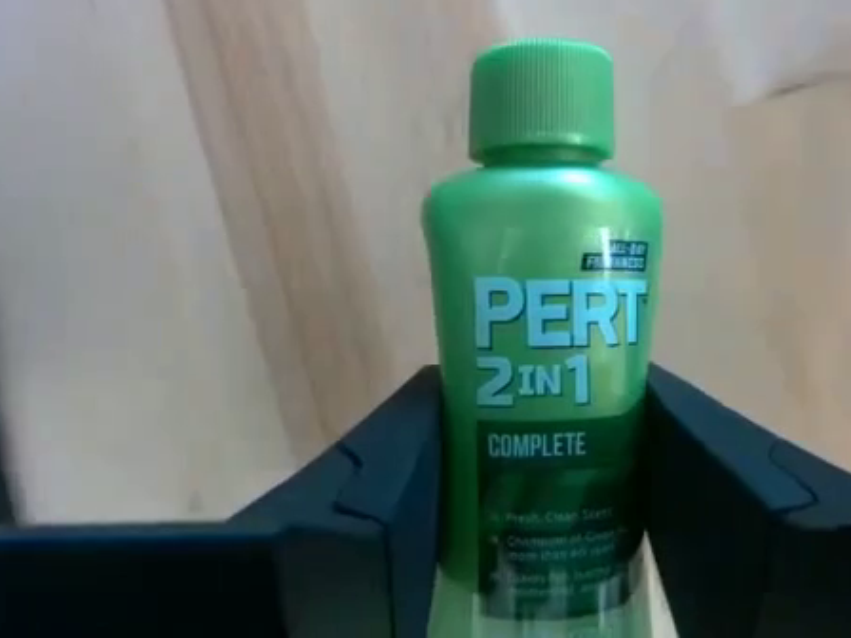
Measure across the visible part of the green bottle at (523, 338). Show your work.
Real size ≈ 3.0 cm
Edges: (437, 338), (650, 338)
Size in the image = 650 - 437 = 213 px
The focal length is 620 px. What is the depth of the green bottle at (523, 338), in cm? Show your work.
Depth = focal length * real size / size in the image = 620 * 3.0 / 213 = 8.7 cm
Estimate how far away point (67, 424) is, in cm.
14.3
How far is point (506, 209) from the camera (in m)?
0.082
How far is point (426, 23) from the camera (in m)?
0.139
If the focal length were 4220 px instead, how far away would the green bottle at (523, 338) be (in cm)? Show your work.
Depth = focal length * real size / size in the image = 4220 * 3.0 / 213 = 59.4 cm
